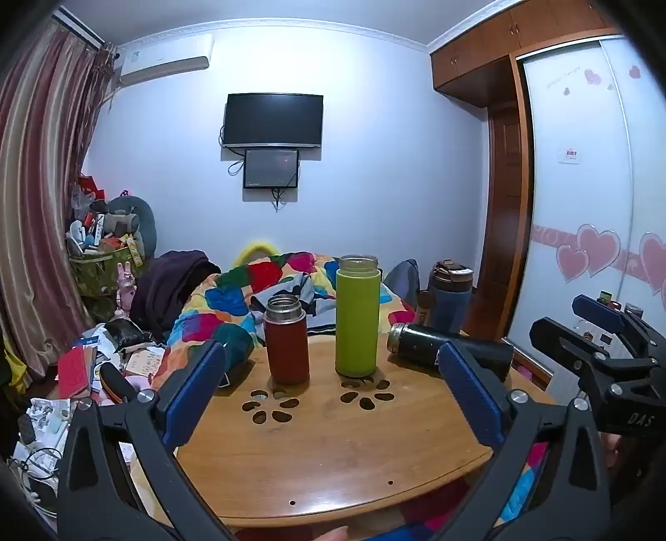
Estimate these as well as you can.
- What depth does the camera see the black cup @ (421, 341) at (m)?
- Along the camera's viewing axis, the black cup @ (421, 341) is 0.374 metres out.
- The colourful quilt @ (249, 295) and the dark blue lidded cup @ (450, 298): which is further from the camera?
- Between the colourful quilt @ (249, 295) and the dark blue lidded cup @ (450, 298), the greater distance from the camera belongs to the colourful quilt.
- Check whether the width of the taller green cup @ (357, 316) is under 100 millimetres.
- yes
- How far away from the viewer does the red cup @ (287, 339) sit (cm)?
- The camera is separated from the red cup @ (287, 339) by 32.5 centimetres.
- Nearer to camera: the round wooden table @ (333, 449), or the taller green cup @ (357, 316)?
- The nearer to the camera, of the round wooden table @ (333, 449) and the taller green cup @ (357, 316), is the round wooden table.
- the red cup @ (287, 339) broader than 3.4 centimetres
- yes
